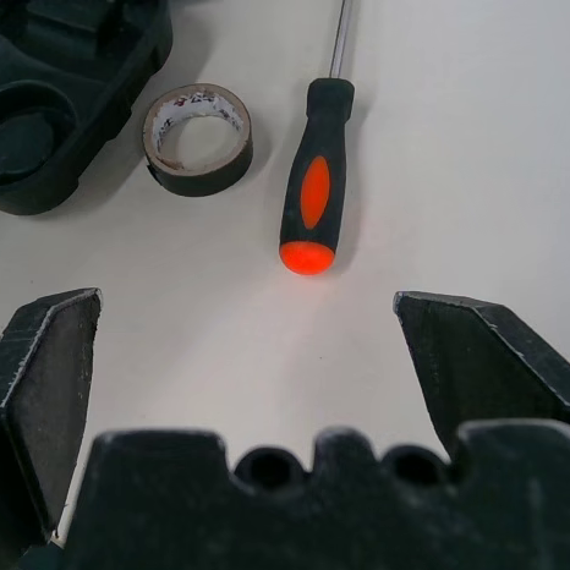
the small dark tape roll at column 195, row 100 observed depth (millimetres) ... 232
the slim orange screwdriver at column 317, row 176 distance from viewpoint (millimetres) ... 200
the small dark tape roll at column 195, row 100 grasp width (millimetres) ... 50
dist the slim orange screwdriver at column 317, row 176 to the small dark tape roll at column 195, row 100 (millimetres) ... 75
